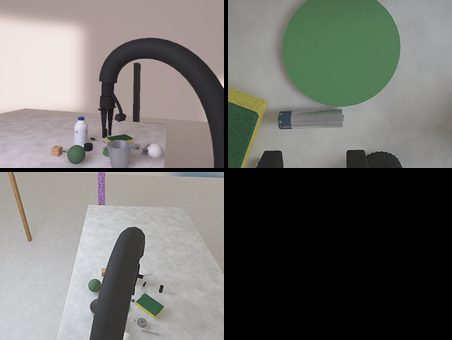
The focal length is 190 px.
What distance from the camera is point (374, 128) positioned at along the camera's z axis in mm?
168

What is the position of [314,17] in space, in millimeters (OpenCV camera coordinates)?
(-18, -46, 131)

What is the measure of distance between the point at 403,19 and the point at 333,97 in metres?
0.076

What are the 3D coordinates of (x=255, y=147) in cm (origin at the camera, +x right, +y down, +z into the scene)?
(-7.6, 5.6, 17.0)

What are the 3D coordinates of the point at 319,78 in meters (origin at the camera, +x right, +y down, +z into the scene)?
(-0.016, -0.004, 0.146)

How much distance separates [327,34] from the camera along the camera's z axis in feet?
0.444

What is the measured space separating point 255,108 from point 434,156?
0.159 metres

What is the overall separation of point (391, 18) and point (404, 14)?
0.011 m

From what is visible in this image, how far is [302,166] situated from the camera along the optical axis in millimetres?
179

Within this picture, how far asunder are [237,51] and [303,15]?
5.8cm

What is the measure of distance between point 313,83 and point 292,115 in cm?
3.0

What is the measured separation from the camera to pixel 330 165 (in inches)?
7.08

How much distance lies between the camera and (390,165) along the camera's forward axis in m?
0.161

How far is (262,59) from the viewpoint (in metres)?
0.143

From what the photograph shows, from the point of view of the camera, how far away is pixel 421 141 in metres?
0.175

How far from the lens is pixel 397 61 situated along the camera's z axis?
14.5cm

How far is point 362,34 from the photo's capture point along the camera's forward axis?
13.7 centimetres
